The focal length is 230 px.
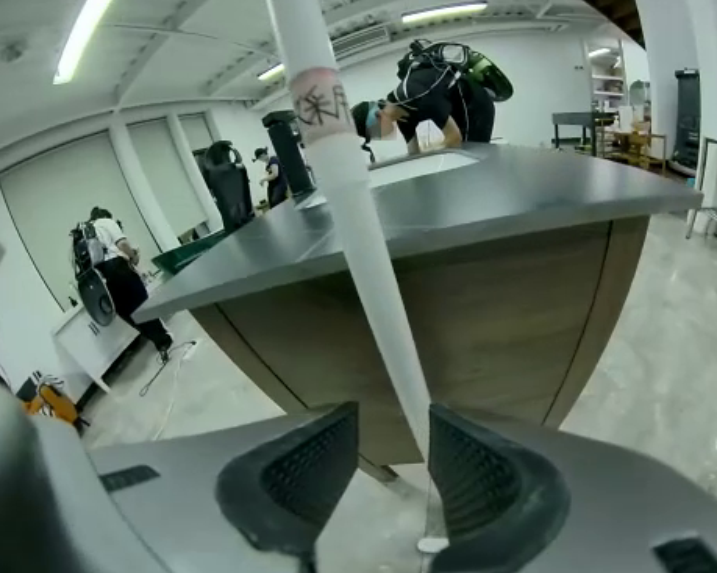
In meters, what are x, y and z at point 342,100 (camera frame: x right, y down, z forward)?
(-0.008, -0.073, 0.080)

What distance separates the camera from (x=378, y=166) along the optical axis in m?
0.684

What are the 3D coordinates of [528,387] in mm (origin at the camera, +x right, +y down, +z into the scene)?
(211, 131, 238)

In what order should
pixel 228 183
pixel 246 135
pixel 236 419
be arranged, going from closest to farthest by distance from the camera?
pixel 236 419 < pixel 228 183 < pixel 246 135

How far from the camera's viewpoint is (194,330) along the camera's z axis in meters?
1.961

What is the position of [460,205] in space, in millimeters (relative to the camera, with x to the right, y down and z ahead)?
(58, -48, 125)

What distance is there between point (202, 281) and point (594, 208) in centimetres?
24.8

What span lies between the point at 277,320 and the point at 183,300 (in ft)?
0.288

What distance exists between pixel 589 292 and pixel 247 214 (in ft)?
5.441

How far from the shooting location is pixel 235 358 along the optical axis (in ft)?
0.911

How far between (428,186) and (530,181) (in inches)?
3.37

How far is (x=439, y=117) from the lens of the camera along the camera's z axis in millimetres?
1008

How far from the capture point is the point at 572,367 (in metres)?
0.207

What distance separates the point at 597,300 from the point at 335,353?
264mm

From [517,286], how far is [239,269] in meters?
0.206

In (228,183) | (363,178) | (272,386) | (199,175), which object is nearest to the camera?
(363,178)

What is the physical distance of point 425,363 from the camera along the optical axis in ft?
0.748

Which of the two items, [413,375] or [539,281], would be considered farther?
[539,281]

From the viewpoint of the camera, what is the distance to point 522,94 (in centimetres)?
273.1

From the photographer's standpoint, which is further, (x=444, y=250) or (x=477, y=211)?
(x=444, y=250)

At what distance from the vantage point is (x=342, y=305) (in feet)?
0.648

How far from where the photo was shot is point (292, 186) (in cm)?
48.1

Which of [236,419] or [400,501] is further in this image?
[236,419]
